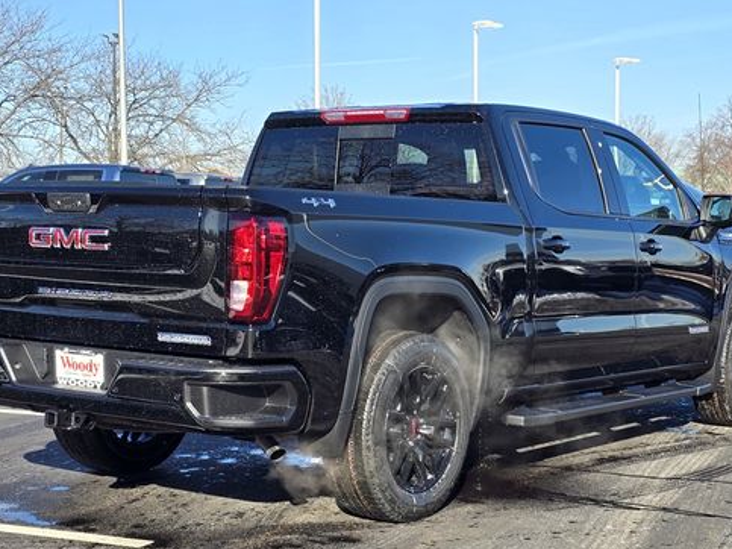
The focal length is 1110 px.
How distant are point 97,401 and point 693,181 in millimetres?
45202

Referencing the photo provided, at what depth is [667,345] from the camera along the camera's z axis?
6.63m

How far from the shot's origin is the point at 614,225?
6175 millimetres

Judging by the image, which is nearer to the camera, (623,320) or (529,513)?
(529,513)

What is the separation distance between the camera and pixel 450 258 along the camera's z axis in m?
5.03

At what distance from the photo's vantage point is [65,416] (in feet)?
15.3

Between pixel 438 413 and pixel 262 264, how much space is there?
1.36 meters

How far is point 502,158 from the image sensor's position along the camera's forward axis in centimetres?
563

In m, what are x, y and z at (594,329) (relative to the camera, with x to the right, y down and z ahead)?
(1.23, 0.30, 5.96)

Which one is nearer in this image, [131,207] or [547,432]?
[131,207]

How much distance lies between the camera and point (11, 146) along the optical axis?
29.3 m

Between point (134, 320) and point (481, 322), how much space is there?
65.4 inches

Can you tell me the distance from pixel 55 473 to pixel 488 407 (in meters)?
2.38

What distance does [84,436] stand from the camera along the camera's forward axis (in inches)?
225

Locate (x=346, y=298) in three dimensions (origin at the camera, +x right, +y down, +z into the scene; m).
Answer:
(-0.08, 0.10, 4.55)

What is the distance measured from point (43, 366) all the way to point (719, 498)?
3299 millimetres

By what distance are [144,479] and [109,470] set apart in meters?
0.20

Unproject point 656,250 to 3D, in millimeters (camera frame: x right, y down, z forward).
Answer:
(1699, -137, 6483)

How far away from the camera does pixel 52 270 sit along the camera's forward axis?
4744 mm

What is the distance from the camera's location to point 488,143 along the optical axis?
5664 millimetres

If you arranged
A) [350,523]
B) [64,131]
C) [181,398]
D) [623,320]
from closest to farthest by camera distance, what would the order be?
1. [181,398]
2. [350,523]
3. [623,320]
4. [64,131]

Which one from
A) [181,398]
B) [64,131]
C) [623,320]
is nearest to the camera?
[181,398]

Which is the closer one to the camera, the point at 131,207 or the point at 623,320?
the point at 131,207
